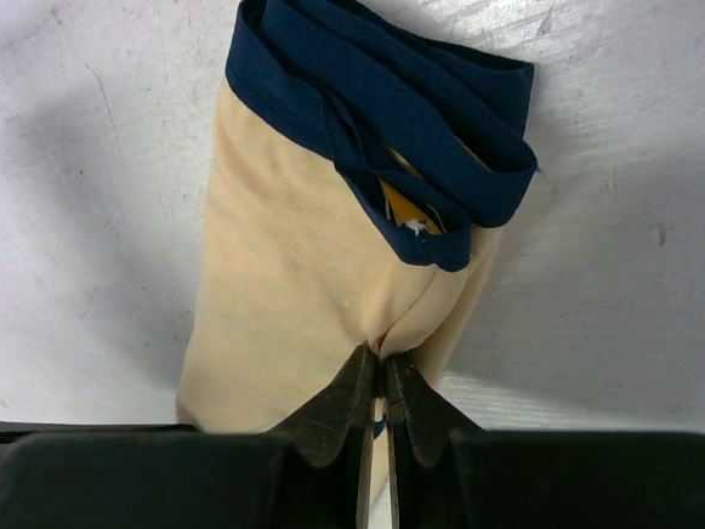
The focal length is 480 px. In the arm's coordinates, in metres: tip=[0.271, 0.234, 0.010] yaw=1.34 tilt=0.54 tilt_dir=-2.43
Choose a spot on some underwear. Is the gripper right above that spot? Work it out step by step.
Underwear: at (300, 267)
Spot straight below the gripper: (381, 338)
Offset right in the picture ~ -0.025 m
Offset up in the picture ~ 0.022 m
Picture right, in the arm's axes = (cos(yaw), sin(yaw)) = (cos(1.34), sin(1.34)) = (0.229, 0.973)
Picture up, in the arm's axes = (-sin(yaw), cos(yaw)) = (-0.973, 0.229)
Move = offset right * picture right + offset up * picture up = -0.025 * (0.229, 0.973) + 0.022 * (-0.973, 0.229) = (-0.027, -0.019) m
Goal = tip + move = (0.271, 0.234) + (-0.027, -0.019) = (0.244, 0.215) m
Length of the move = sqrt((-0.027)**2 + (-0.019)**2) = 0.033 m
Lined up (within 0.02 m)? 0.033 >= 0.02, so no
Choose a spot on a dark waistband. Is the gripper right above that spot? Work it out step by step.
Dark waistband: at (397, 97)
Spot straight below the gripper: (381, 338)
Offset right in the picture ~ 0.008 m
Offset up in the picture ~ 0.075 m
Picture right, in the arm's axes = (cos(yaw), sin(yaw)) = (cos(1.34), sin(1.34)) = (0.229, 0.973)
Picture up, in the arm's axes = (-sin(yaw), cos(yaw)) = (-0.973, 0.229)
Move = offset right * picture right + offset up * picture up = 0.008 * (0.229, 0.973) + 0.075 * (-0.973, 0.229) = (-0.071, 0.025) m
Goal = tip + move = (0.271, 0.234) + (-0.071, 0.025) = (0.200, 0.259) m
Length of the move = sqrt((-0.071)**2 + 0.025**2) = 0.075 m
Lined up (within 0.02 m)? 0.075 >= 0.02, so no
